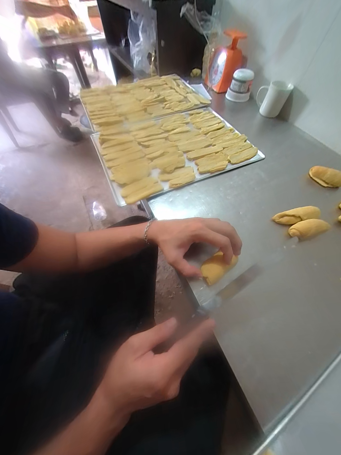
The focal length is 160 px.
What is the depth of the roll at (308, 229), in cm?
34.5
